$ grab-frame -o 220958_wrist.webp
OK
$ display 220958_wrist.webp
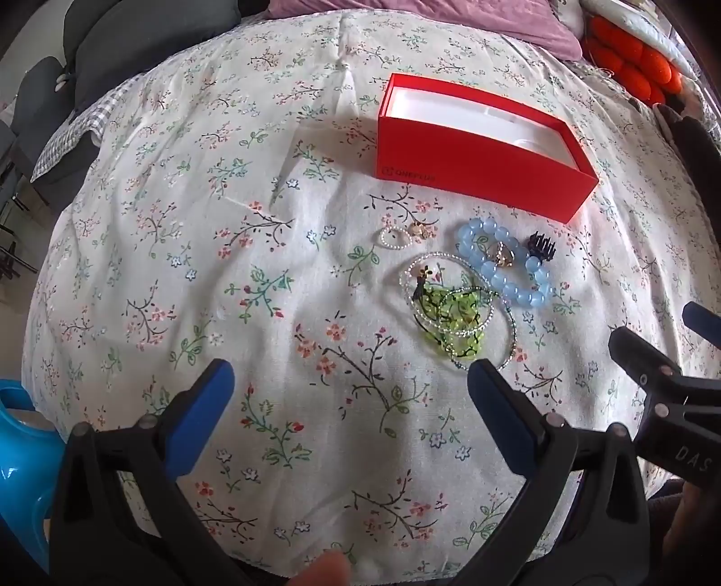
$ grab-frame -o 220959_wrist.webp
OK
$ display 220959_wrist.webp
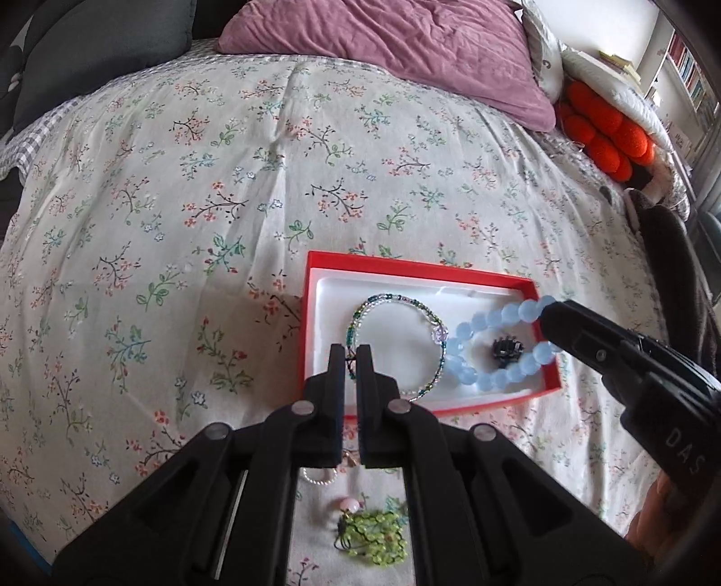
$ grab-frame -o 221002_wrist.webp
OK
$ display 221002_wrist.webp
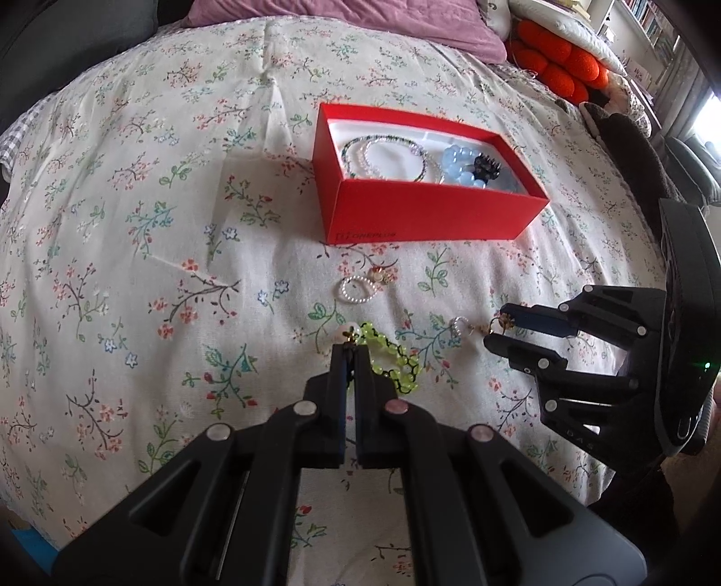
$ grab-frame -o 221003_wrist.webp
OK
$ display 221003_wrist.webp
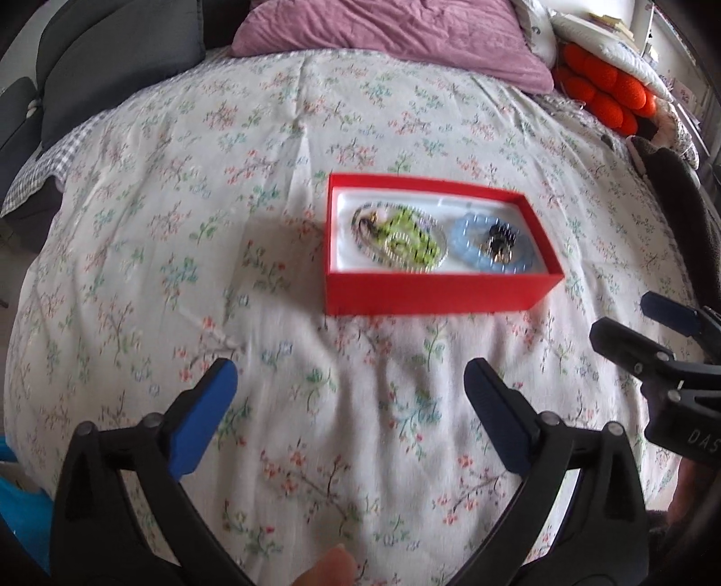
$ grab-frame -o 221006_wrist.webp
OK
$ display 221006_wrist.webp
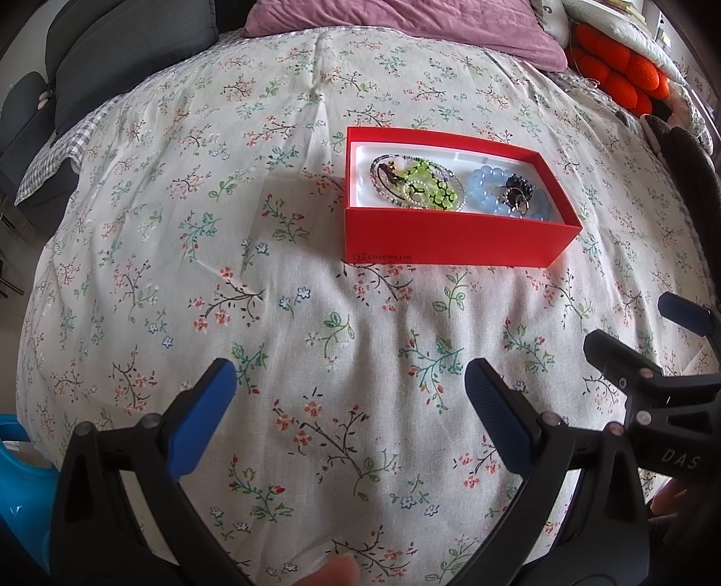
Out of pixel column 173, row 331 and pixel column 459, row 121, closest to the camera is pixel column 173, row 331.
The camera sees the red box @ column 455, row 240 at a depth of 17.3 centimeters.
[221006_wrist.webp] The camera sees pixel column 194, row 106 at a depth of 31.6 centimeters.
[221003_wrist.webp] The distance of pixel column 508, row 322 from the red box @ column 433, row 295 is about 8.5 centimeters.
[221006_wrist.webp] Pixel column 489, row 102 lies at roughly 30.0 centimeters from the camera.
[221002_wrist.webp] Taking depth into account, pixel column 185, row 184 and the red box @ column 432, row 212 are 18.2 centimeters apart.
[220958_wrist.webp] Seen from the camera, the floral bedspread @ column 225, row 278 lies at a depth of 17.2 centimeters.
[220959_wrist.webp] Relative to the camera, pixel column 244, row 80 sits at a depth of 28.8 centimeters.
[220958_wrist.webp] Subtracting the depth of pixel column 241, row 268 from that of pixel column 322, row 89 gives 8.9 centimeters.
